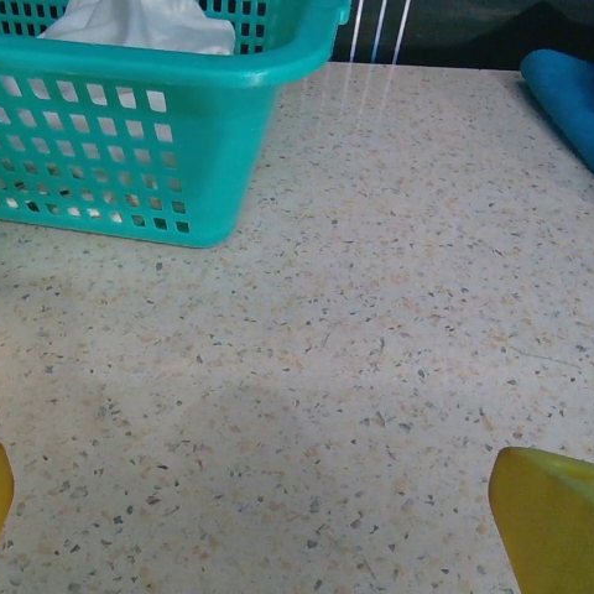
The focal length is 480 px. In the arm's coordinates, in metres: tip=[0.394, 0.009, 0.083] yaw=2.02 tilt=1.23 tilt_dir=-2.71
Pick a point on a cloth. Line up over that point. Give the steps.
Cloth: at (589, 98)
Where the gripper would land: (239, 572)
Offset right in the picture ≈ 0.231 m
Offset up in the picture ≈ 0.281 m
Picture right, in the arm's axes = (cos(yaw), sin(yaw)) = (cos(2.02), sin(2.02)) = (-0.434, 0.901)
Picture up, in the arm's axes = (-sin(yaw), cos(yaw)) = (-0.901, -0.434)
Move = offset right × picture right + offset up × picture up = 0.231 × (-0.434, 0.901) + 0.281 × (-0.901, -0.434) = (-0.353, 0.086) m
Goal = tip + move = (0.394, 0.009) + (-0.353, 0.086) = (0.041, 0.095) m
Distance to move = √((-0.353)² + 0.086²) = 0.363 m
Lined up before the move (within 0.02 m)? 0.363 ≥ 0.02, so no
